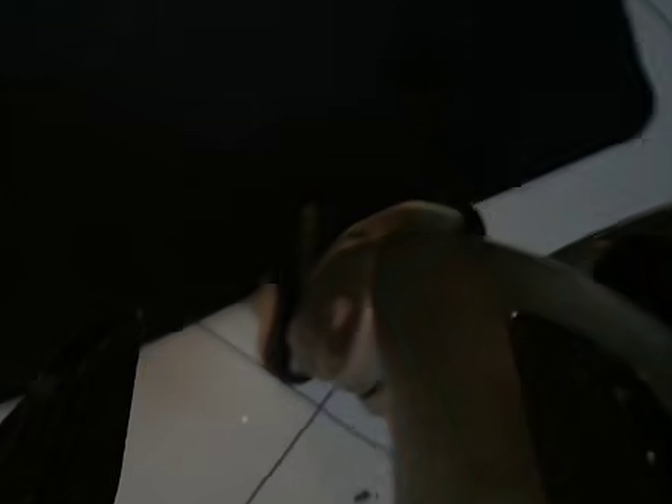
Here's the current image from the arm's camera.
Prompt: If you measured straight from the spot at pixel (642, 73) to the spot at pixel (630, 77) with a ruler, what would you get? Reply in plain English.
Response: approx 1.6 cm

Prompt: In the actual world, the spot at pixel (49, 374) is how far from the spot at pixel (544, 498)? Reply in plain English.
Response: It comes to 8.4 cm.

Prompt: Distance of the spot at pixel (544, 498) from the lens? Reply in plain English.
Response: The depth is 10.6 cm.

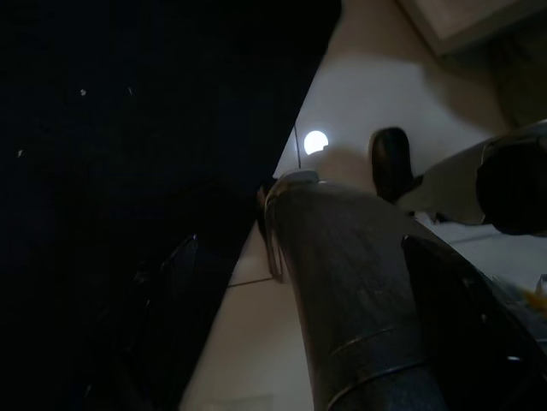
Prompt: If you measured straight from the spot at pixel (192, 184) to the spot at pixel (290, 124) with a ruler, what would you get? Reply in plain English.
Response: approx 20.5 cm

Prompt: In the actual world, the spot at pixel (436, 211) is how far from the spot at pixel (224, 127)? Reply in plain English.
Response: It comes to 36.8 cm.

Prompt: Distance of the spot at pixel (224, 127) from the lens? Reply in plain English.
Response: The depth is 60.0 cm.

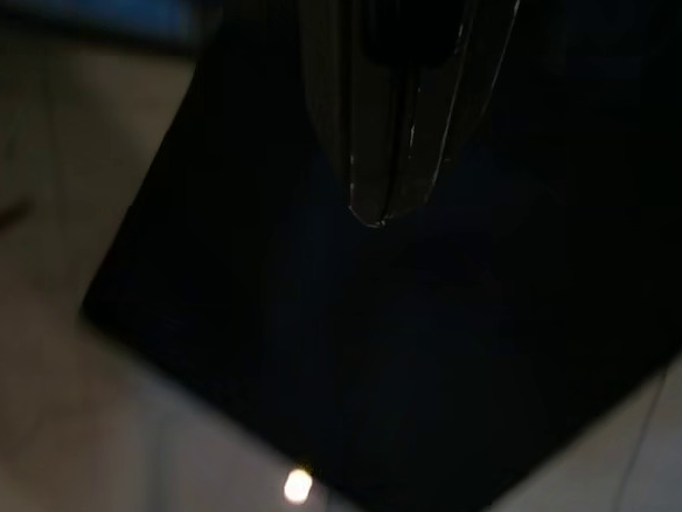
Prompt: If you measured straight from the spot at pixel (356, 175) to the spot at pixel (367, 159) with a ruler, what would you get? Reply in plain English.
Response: approx 0.5 cm

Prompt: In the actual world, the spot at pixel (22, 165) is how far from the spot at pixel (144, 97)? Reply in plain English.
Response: It comes to 26.9 cm.

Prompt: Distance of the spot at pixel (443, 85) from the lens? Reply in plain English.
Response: The depth is 7.2 cm.

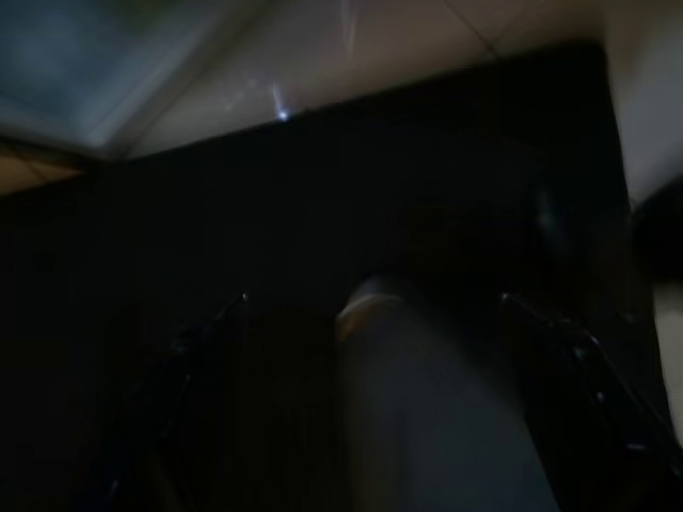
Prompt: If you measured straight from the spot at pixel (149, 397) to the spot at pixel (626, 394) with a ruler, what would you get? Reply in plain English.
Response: approx 7.8 cm

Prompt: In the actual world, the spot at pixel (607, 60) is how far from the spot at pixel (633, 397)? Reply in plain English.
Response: It comes to 68.0 cm.

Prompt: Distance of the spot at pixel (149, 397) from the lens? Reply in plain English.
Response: The depth is 7.1 cm.

